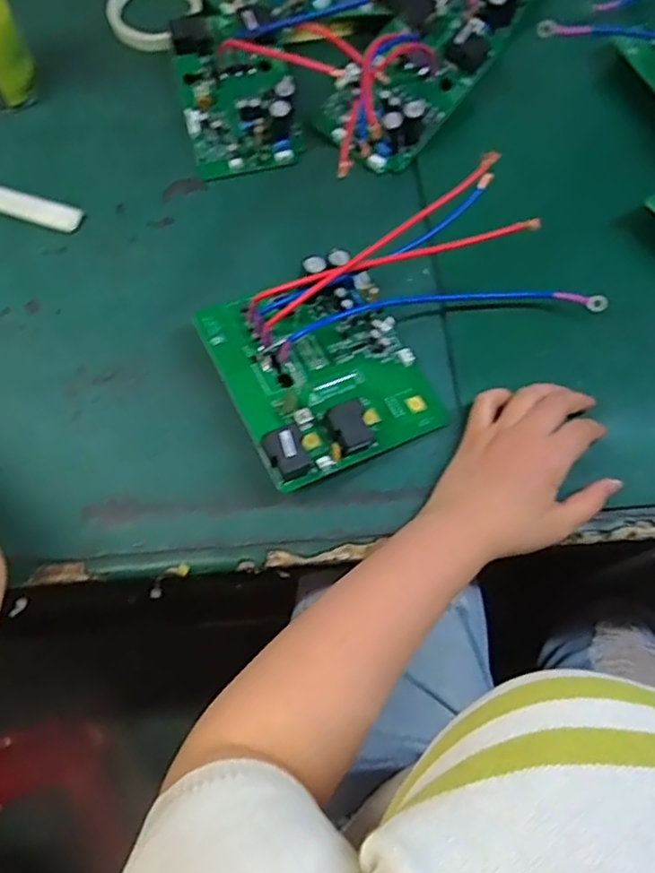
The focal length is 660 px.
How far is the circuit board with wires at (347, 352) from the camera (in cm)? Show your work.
Edge pixels: (271, 481), (605, 298)
Actual span ≈ 27.7 cm
Span in the image = √((605 − 271)² + (481 − 298)²) = 381 px
Distance from the camera = focal length × actual span ÷ span in the image = 660 × 27.7 ÷ 381 = 48.0 cm
